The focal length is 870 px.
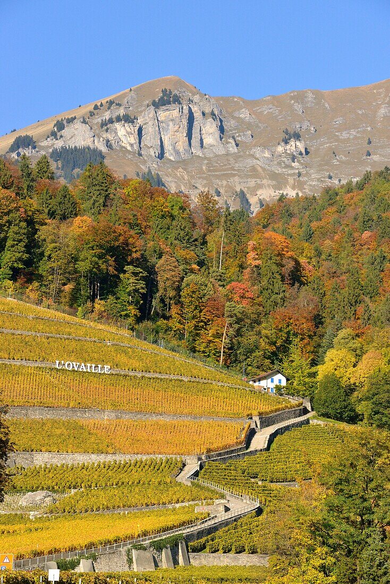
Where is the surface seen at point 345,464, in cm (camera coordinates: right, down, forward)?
(730, 841, 4222)

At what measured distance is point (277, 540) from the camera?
40906mm

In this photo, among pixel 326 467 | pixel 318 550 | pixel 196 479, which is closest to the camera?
pixel 318 550

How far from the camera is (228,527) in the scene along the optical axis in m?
48.5

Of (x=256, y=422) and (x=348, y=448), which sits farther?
(x=256, y=422)

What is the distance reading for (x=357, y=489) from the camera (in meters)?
40.8

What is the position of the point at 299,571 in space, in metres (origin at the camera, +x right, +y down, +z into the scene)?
(4.39, 11.69, 36.28)

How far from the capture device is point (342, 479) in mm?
41906

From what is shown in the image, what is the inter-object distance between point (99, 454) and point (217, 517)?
1437cm

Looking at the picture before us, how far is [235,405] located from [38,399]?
58.4 ft

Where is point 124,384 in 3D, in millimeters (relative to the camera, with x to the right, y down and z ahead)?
(-5916, 7791, 72938)

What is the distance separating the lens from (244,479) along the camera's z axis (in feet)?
195

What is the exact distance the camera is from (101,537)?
139 ft

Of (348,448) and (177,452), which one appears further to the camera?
(177,452)

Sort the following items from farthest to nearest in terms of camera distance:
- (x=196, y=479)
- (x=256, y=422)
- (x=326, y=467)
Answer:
(x=256, y=422)
(x=196, y=479)
(x=326, y=467)

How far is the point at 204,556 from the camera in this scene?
4441 centimetres

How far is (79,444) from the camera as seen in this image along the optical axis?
6191 cm

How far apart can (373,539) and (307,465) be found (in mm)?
21807

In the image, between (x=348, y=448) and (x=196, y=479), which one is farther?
(x=196, y=479)

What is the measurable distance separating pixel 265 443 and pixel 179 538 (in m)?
25.1

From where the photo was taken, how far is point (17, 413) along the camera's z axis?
6394cm

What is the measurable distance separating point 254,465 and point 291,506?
20.6 metres

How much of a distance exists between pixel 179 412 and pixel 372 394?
64.0 feet
